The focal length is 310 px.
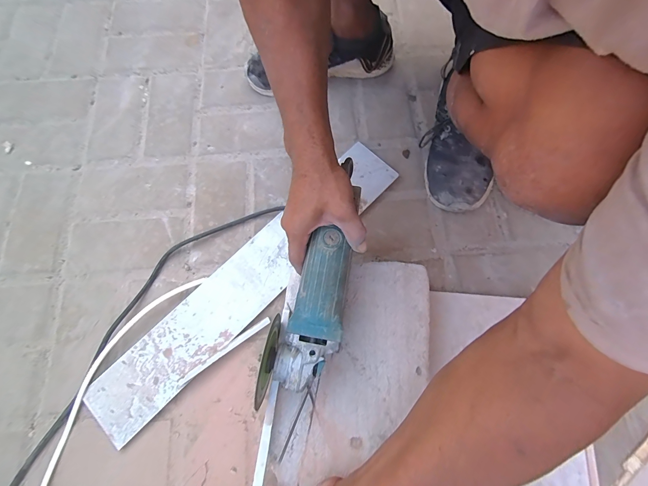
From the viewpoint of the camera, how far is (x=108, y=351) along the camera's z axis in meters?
0.457

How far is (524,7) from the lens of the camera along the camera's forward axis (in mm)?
151

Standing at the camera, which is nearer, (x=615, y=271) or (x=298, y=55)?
(x=615, y=271)

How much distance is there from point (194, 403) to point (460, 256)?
0.474 metres

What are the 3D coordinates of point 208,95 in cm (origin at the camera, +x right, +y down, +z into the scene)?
(-23.3, -29.7, 61.7)

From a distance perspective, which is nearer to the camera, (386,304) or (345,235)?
(345,235)

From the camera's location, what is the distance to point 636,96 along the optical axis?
0.455ft

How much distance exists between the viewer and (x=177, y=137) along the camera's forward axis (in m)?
0.591

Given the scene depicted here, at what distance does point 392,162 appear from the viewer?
56.2 centimetres

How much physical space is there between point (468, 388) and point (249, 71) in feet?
2.031

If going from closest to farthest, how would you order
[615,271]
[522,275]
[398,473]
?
[615,271] → [398,473] → [522,275]

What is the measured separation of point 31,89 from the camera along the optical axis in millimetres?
619

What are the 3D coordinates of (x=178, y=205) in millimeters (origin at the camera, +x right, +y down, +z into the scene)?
(-262, -69, 549)

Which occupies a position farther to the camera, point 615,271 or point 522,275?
point 522,275

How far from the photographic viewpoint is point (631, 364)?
164mm

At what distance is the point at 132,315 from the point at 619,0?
1.919 feet

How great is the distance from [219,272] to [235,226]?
3.39 inches

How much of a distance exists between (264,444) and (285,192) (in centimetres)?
37.5

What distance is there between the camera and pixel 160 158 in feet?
1.878

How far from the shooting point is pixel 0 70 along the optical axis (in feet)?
2.123

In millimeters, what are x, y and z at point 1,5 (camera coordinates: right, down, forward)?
(-728, -537, 691)

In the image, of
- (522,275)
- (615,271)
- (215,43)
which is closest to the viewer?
(615,271)

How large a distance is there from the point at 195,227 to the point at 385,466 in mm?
445
